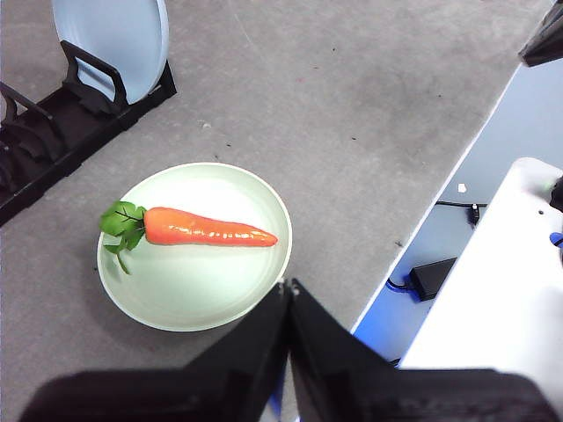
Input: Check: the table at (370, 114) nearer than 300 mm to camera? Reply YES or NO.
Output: NO
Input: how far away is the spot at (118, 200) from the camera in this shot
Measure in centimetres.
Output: 43.1 cm
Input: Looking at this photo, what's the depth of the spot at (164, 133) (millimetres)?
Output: 531 mm
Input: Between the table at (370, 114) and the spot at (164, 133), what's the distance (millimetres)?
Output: 281 mm
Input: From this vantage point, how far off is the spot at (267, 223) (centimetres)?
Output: 44.6 cm
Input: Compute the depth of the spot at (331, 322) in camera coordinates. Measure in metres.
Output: 0.098 m
